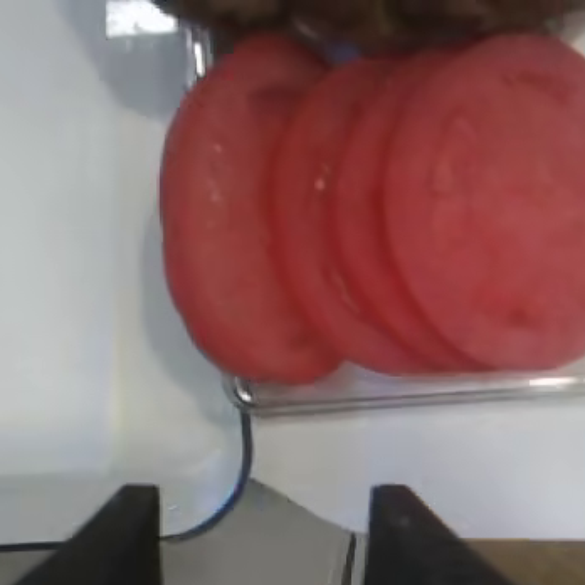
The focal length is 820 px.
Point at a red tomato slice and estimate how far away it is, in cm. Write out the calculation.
Pixel: (520, 185)
Endpoints: (520, 36), (520, 368)
Apparent size = 368 − 36 = 332 px
Physical size ≈ 8.1 cm
Distance from the camera = focal length × physical size ÷ apparent size = 820 × 8.1 ÷ 332 = 20.0 cm
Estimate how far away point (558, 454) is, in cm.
24.6
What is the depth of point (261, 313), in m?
0.192
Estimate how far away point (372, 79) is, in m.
0.195
